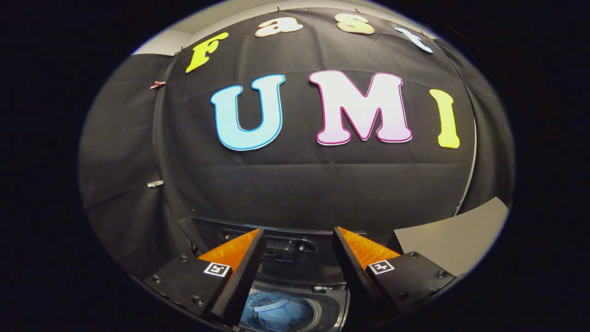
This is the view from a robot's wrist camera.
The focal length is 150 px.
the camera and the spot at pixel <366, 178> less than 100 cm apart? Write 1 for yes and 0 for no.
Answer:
1
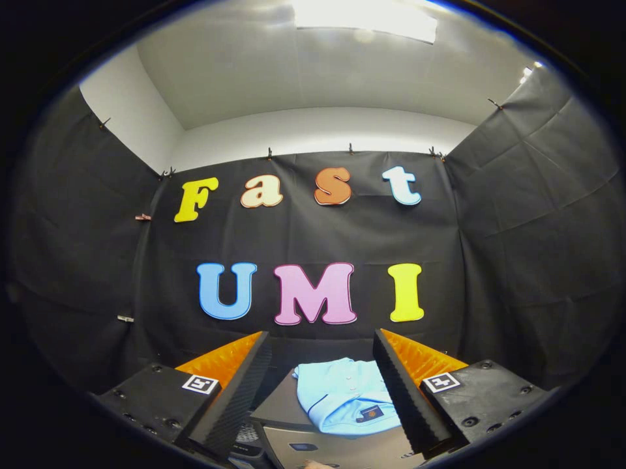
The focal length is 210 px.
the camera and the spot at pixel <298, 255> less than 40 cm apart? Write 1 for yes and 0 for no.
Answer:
0
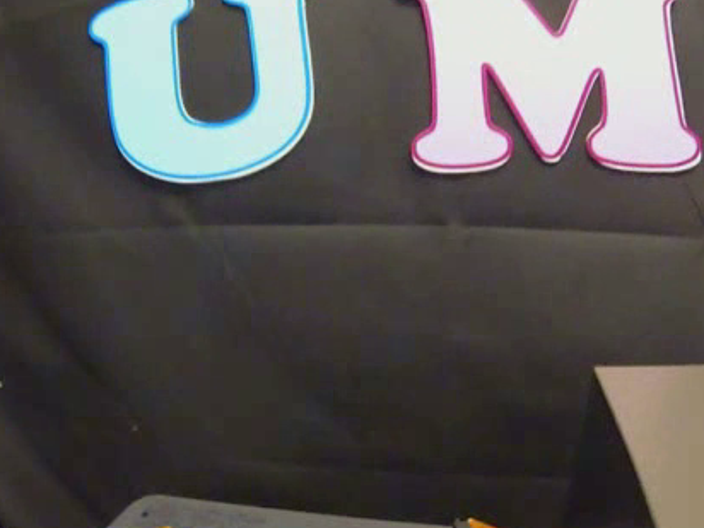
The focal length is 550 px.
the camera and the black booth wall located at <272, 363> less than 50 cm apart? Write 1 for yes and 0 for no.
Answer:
0
